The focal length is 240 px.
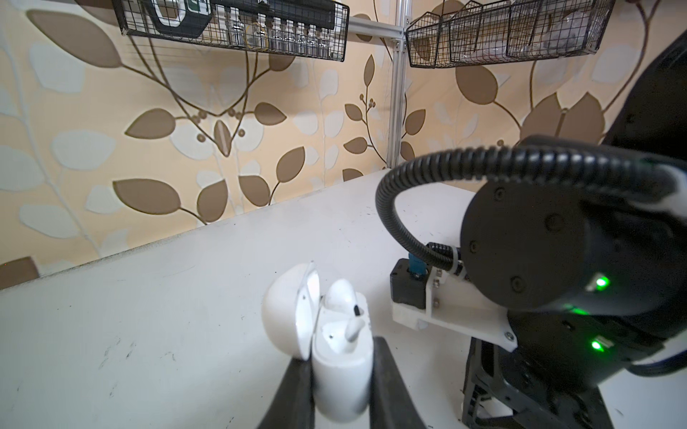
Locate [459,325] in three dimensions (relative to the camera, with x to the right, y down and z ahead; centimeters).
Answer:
(8.6, 7.7, 17.7)

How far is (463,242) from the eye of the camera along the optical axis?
12.7 centimetres

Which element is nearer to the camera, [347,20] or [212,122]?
[347,20]

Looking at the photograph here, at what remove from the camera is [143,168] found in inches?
19.01

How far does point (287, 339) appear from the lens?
3.06 inches

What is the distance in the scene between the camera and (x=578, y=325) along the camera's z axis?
0.136 m

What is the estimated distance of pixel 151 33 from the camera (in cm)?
33.7

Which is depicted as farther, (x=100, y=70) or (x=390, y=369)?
(x=100, y=70)

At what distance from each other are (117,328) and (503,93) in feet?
2.981

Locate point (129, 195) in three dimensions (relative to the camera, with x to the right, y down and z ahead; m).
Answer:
(-0.430, -0.036, 0.482)

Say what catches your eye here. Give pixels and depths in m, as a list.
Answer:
- white charging case [341, 375]: 0.072 m

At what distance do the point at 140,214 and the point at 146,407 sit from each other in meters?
0.394

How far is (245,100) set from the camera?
1.850 feet

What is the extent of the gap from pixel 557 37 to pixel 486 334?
59.5 cm

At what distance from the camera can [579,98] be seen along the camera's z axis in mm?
531

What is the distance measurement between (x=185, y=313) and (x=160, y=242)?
0.239m

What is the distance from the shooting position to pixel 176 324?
1.059 ft

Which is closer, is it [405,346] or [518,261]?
[518,261]
